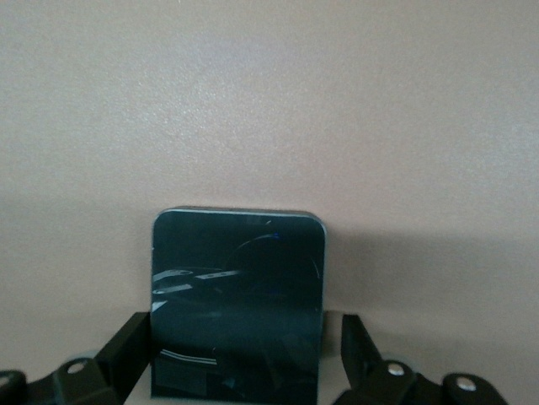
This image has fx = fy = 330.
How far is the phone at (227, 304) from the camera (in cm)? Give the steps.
Actual size: about 7.1 cm
Endpoints: (151, 301), (321, 309)
Apparent size = sqrt((321 - 151)^2 + (309 - 301)^2) = 170 px
Depth = focal length * actual size / apparent size = 330 * 7.1 / 170 = 13.8 cm
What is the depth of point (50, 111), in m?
0.15
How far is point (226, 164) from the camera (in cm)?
14.8
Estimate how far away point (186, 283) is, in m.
0.14
